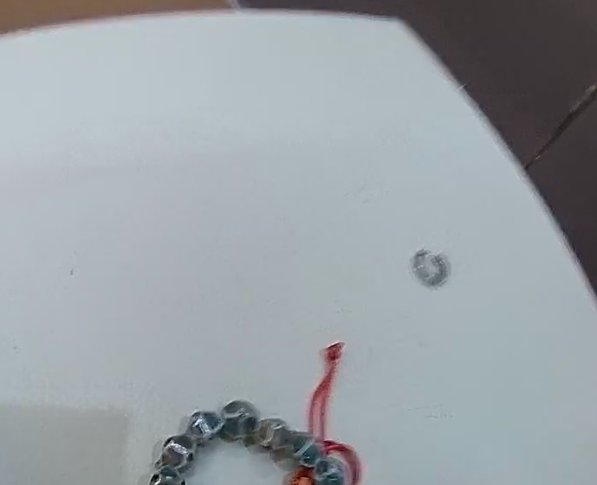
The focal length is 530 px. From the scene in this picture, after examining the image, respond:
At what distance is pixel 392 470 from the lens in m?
0.145

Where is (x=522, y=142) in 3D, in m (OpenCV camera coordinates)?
(0.282, -0.141, 0.626)

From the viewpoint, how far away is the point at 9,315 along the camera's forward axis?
0.131 metres

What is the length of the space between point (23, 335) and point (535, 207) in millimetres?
226

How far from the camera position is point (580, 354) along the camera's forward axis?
7.98 inches

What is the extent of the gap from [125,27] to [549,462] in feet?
0.803

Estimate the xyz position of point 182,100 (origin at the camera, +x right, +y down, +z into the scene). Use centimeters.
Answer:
(-4.2, -5.7, 20.2)

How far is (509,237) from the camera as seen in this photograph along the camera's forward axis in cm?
22.2

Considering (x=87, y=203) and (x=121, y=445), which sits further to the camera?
(x=87, y=203)

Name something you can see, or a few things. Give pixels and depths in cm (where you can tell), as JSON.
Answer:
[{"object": "white table", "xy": [31, 241], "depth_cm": 14.7}, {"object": "small silver ring", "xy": [431, 267]}]

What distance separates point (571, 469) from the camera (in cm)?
17.1

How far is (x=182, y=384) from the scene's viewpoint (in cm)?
13.7

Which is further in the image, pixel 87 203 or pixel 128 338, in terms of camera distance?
pixel 87 203

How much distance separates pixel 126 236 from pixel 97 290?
0.069 ft

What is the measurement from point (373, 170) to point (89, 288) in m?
0.121

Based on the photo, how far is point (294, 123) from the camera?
0.213 metres

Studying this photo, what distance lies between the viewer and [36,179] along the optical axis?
0.160 m

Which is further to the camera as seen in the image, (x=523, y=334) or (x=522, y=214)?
(x=522, y=214)
